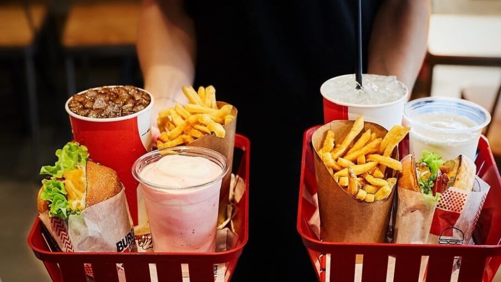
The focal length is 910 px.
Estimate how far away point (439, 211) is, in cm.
93.2
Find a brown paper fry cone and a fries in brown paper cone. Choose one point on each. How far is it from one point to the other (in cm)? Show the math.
Brown paper fry cone: at (343, 204), depth ~ 91.7 cm
Fries in brown paper cone: at (202, 129), depth ~ 98.1 cm
Difference across the image ~ 16.5 cm
Depth difference = 98.1 - 91.7 = 6.4 cm
Distance = sqrt(difference across the image**2 + depth difference**2) = sqrt(16.5**2 + 6.4**2) = 17.7 cm
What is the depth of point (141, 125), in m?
1.004
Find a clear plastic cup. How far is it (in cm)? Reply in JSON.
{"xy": [182, 204], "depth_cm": 91.6}
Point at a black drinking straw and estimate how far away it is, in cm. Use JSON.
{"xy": [359, 39], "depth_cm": 104.2}
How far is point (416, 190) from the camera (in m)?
0.918
